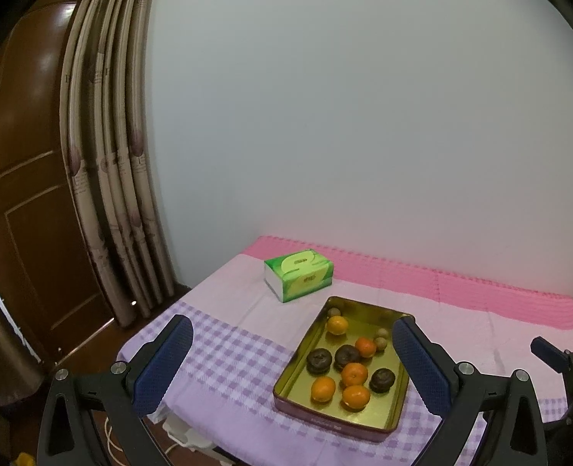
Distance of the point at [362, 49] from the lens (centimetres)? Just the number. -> 45.2
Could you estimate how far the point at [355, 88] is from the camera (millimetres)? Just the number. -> 510
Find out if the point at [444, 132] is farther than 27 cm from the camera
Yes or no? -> Yes.
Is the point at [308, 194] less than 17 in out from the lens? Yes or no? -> No.
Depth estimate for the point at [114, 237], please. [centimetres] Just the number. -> 89.0
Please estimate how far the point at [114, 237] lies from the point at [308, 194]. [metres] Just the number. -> 0.893
